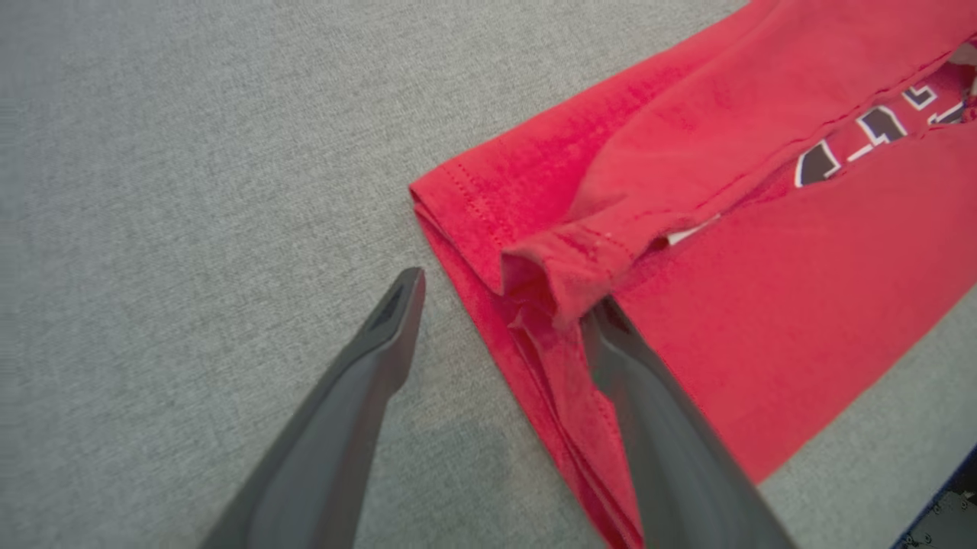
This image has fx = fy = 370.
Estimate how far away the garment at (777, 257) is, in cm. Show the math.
True size ≈ 14.8 cm
Endpoints: (663, 51), (856, 397)
Size in pixels = √((856 − 663)² + (397 − 51)²) = 396 px
Depth = focal length × true size ÷ size in pixels = 370 × 14.8 ÷ 396 = 13.8 cm
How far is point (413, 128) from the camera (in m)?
0.14
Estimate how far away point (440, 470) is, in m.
0.11
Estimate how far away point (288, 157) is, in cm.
13.4
